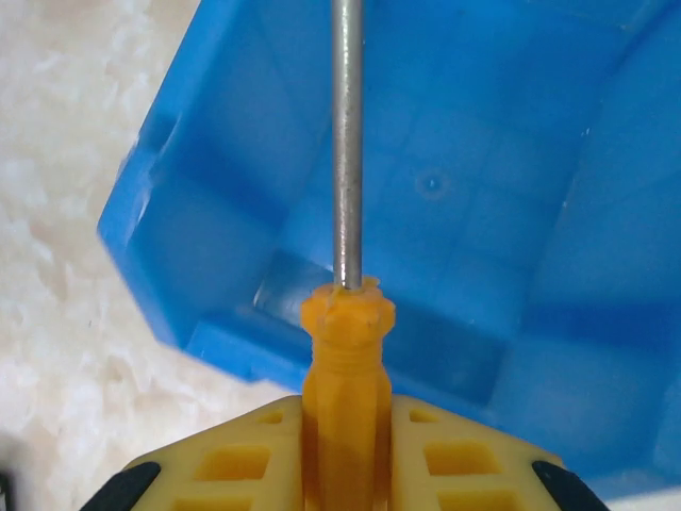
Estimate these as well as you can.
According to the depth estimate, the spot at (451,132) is 21.6 centimeters from the camera.
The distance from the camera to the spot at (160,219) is 11.9 centimeters.
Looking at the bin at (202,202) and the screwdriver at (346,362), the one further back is the bin.
